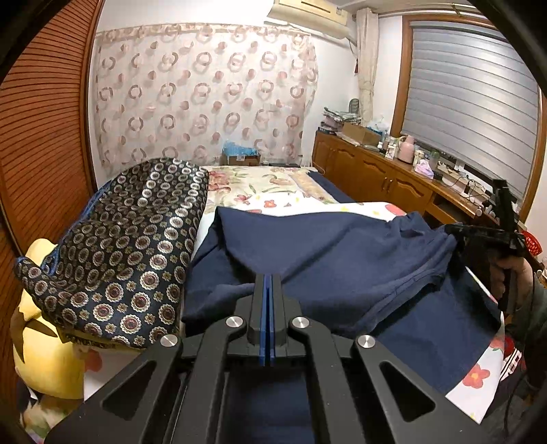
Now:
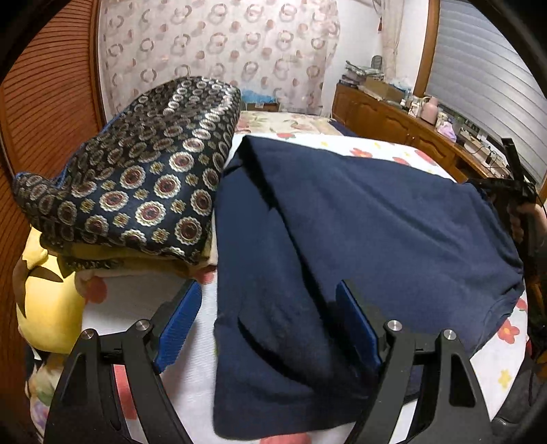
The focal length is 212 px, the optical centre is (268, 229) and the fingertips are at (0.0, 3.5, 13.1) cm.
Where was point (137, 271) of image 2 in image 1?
[124, 351]
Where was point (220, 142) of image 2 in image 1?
[181, 253]
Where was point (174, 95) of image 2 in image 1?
[148, 181]
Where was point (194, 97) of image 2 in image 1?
[165, 184]
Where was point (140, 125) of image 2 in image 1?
[117, 222]
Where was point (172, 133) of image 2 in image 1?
[141, 244]
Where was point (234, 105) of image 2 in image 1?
[199, 197]
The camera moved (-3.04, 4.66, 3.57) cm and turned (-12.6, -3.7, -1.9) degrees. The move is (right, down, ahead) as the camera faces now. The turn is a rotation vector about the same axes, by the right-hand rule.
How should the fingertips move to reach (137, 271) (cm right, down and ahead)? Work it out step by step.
Match in image 1: (124, 351)
Lens distortion: too large to triangulate
Depth ≈ 14.0 cm
Right of the camera ≈ -10.1 cm
Down from the camera ≈ 3.3 cm
Offset = (right, down, depth) - fingertips = (-10.1, 3.3, 14.0) - (0.0, 3.5, 13.1) = (-10.1, -0.2, 0.9) cm
Between the fingers? no
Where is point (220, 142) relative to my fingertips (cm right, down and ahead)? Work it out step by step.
Match in image 1: (181, 253)
Lens distortion: too large to triangulate
Depth ≈ 16.2 cm
Right of the camera ≈ -3.9 cm
Down from the camera ≈ -7.2 cm
Offset = (right, down, depth) - fingertips = (-3.9, -7.2, 16.2) - (0.0, 3.5, 13.1) = (-3.9, -10.7, 3.1) cm
Between the fingers? no
